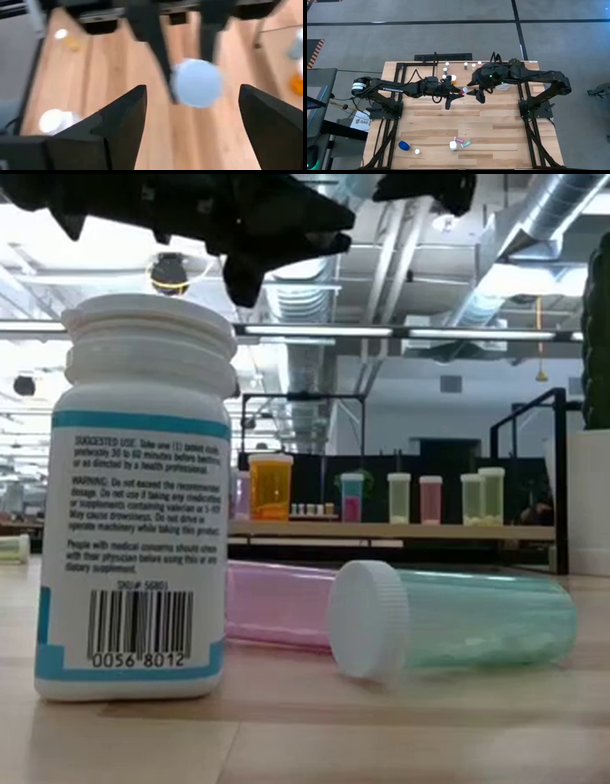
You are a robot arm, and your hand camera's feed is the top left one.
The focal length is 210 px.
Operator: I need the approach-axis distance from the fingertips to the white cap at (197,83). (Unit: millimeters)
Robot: 6 mm.
